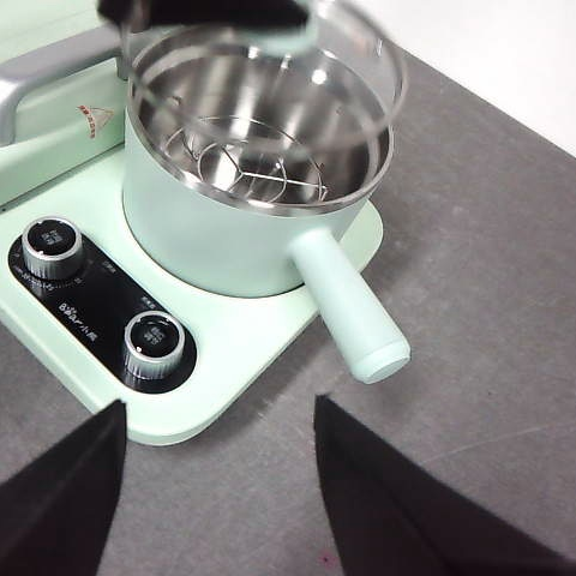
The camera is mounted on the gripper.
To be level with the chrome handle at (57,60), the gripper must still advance 0.238m.
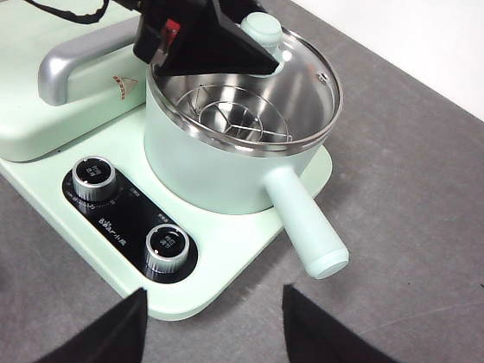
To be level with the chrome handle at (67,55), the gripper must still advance 0.225m.
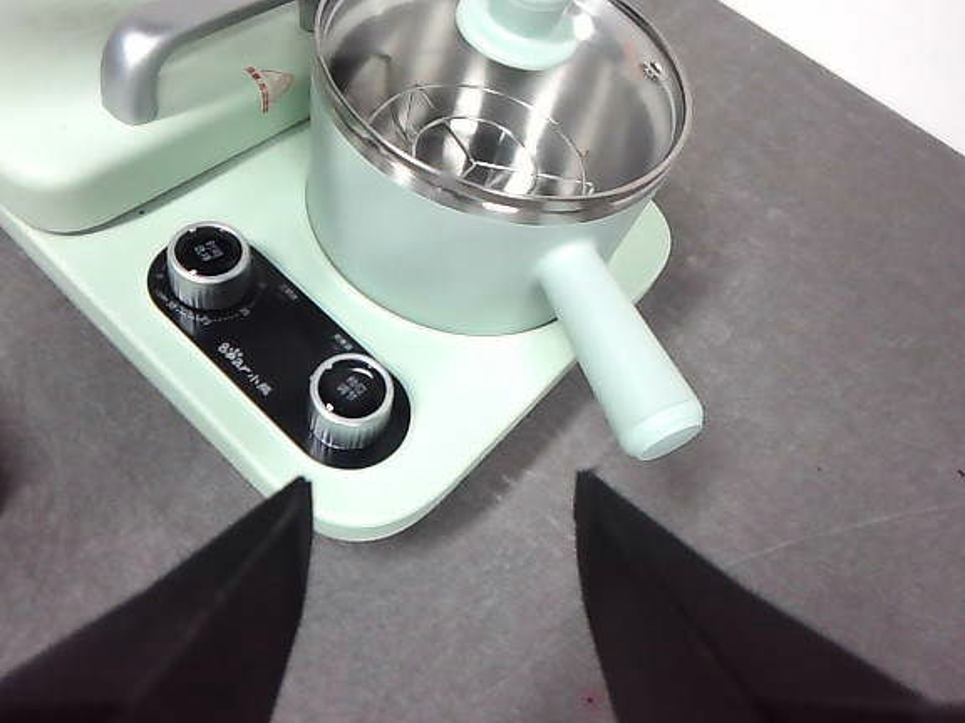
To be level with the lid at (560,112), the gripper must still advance 0.258m.
